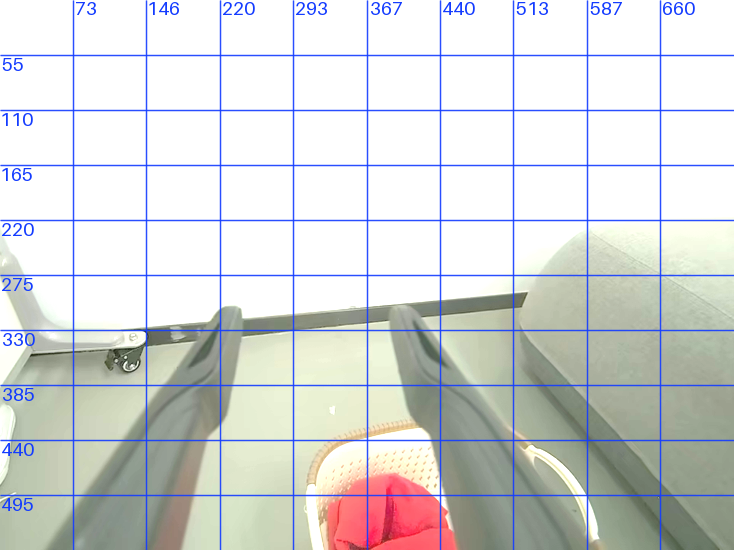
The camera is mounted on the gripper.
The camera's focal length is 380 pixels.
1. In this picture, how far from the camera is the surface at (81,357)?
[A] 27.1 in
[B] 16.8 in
A
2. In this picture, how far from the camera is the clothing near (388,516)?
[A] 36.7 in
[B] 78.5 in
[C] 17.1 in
C
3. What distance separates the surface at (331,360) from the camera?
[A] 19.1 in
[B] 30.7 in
B
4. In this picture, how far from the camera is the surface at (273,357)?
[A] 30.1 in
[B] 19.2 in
A
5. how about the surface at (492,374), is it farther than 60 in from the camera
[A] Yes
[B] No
B
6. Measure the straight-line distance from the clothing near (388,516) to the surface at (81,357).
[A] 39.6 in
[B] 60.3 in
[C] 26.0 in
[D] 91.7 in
C
